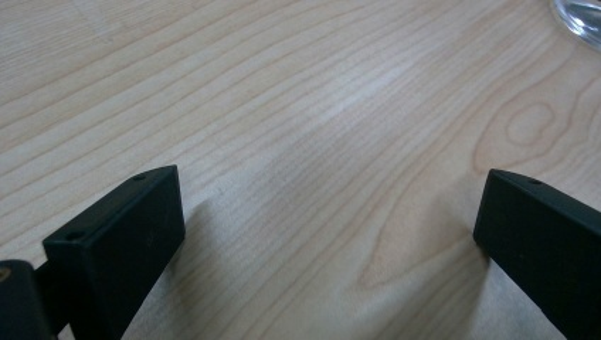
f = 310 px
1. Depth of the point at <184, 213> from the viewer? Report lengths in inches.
4 inches
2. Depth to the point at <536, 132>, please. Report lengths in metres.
0.11 metres
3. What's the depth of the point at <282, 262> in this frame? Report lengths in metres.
0.09 metres
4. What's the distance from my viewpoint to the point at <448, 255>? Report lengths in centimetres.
9 centimetres
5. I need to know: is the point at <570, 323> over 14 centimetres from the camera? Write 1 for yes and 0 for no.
0
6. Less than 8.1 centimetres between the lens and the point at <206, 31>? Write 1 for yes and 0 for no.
0
